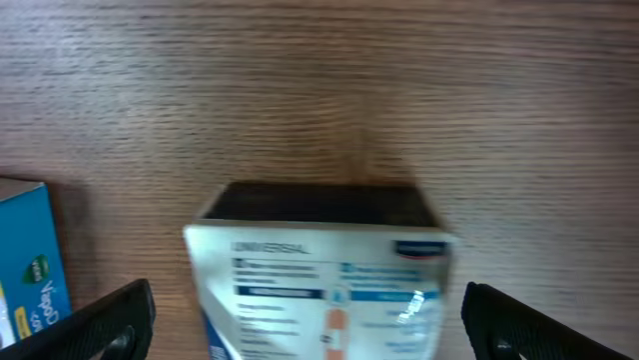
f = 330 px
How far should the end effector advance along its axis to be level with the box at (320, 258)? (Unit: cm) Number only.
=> 0.6
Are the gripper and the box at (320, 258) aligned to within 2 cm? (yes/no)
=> yes
